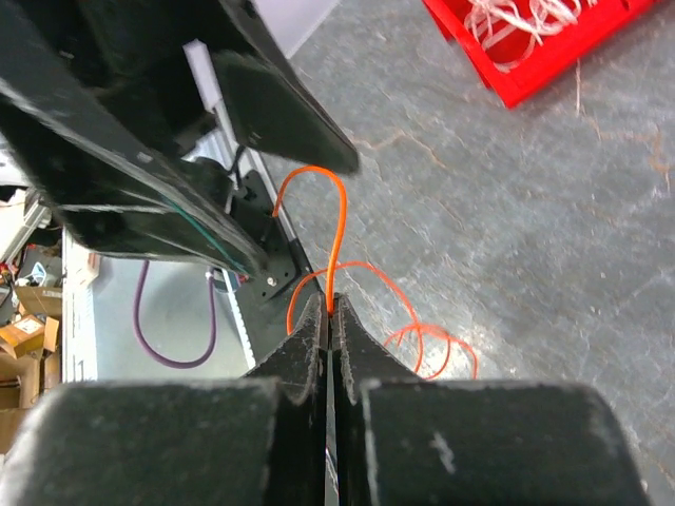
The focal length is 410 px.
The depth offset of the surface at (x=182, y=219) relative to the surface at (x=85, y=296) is -26.1 inches.
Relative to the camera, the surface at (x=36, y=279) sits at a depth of 92.9 inches.
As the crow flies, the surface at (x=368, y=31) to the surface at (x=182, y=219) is 19.0 inches.
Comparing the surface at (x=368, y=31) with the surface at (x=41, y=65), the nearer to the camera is the surface at (x=41, y=65).
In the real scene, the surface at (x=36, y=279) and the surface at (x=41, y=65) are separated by 109.7 inches, point to point.
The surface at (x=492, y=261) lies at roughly 13.8 inches from the camera.
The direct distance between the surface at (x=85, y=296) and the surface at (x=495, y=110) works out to 31.5 inches.
